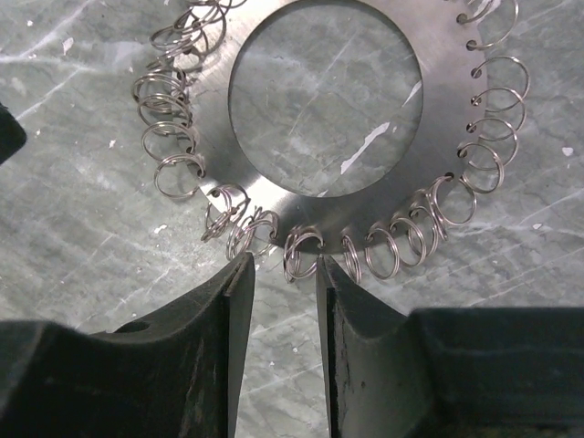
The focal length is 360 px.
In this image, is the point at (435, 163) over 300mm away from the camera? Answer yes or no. No
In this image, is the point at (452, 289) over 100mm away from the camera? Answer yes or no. Yes
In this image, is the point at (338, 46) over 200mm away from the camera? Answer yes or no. No
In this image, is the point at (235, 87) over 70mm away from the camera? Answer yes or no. Yes
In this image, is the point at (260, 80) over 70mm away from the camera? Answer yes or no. Yes
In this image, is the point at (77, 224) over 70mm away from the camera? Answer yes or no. Yes
